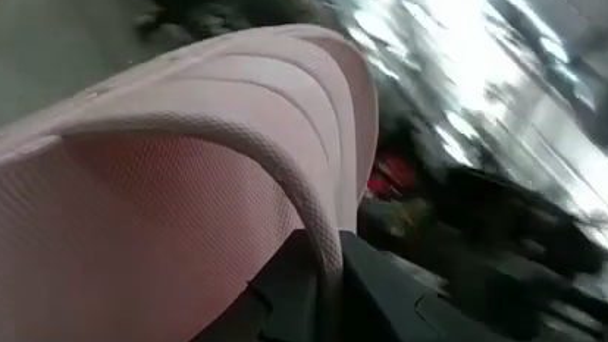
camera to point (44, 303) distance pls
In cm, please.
10.7
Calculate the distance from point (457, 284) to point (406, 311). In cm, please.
23.2
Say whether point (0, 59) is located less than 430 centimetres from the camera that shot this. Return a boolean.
True
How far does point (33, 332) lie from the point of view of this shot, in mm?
106
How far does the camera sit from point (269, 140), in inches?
3.2
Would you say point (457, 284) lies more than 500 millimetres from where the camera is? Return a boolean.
False
